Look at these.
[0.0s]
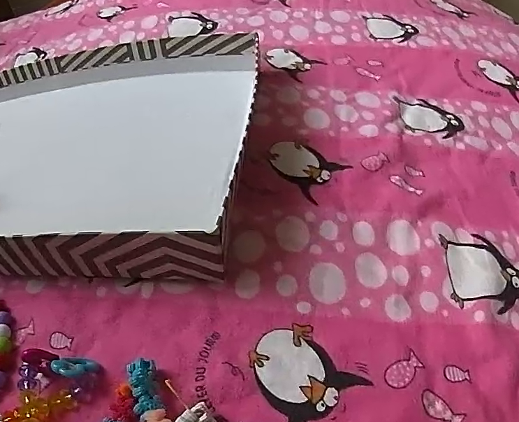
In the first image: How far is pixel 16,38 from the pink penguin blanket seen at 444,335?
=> 59.0 cm
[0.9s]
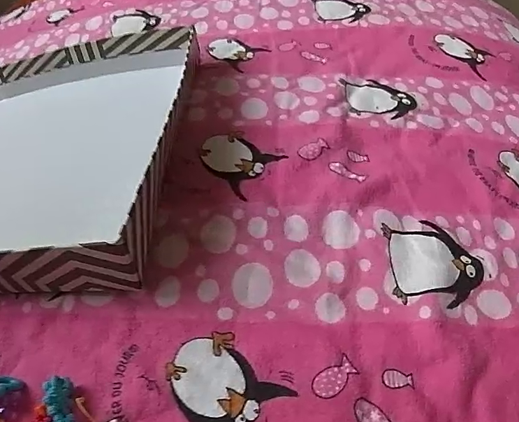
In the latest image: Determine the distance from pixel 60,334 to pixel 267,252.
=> 10.8 cm
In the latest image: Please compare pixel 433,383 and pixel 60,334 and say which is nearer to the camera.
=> pixel 433,383
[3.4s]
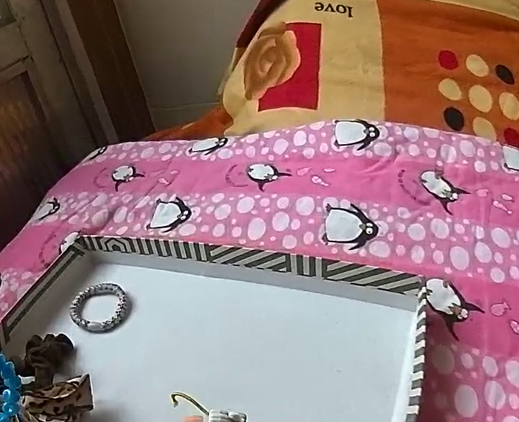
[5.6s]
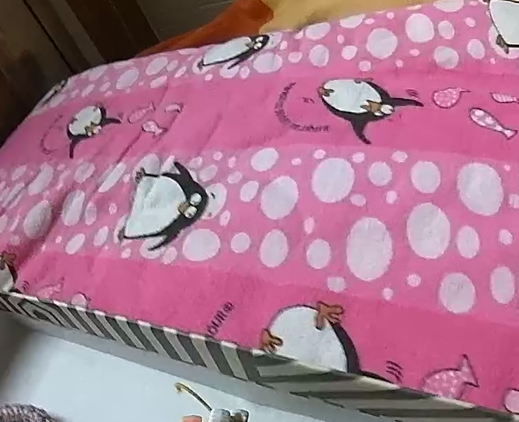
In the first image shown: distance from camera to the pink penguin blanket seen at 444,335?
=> 18.6 cm
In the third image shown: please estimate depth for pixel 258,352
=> 30.5 cm
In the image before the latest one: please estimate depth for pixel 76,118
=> 77.9 cm
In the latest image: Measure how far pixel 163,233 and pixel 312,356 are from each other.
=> 9.7 cm
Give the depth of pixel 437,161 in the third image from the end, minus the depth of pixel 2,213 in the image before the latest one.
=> -37.8 cm
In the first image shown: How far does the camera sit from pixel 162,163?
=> 27.7 cm
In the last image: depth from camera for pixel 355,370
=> 13.7 cm
